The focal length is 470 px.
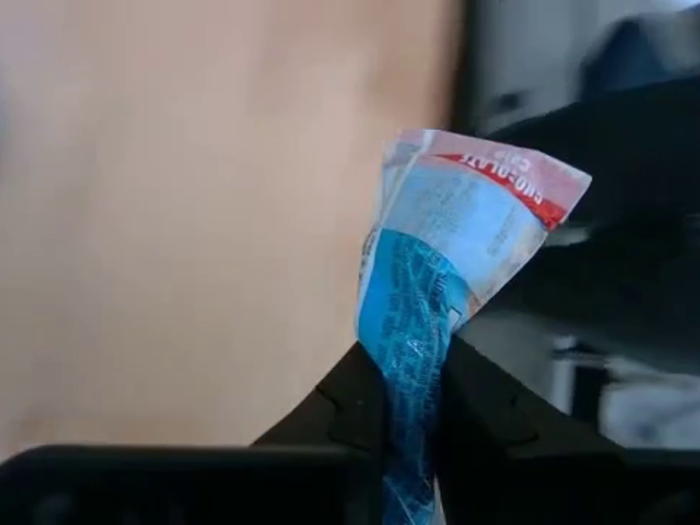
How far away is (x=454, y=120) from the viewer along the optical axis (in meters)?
0.230

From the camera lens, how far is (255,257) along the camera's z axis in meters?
0.162

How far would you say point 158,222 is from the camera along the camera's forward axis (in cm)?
14.1

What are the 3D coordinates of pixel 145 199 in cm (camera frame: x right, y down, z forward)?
(-6.1, -1.9, 13.9)

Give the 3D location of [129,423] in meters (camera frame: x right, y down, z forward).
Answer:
(-0.064, 0.047, 0.134)

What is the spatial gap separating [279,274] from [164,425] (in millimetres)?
61

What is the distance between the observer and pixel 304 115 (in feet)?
0.577

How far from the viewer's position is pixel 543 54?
0.265 meters

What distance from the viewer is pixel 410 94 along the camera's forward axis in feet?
0.698

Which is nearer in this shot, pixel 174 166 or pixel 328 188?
pixel 174 166

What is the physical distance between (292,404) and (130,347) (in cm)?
6.1

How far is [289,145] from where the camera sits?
0.172 meters

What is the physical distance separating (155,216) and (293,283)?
5.4 centimetres

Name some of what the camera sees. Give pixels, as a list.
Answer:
- blue-and-white granola bar (444, 277)

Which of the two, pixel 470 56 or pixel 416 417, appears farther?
pixel 470 56

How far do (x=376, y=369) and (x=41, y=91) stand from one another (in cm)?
11.5

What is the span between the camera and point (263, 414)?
6.35 inches

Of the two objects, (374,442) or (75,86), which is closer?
(374,442)
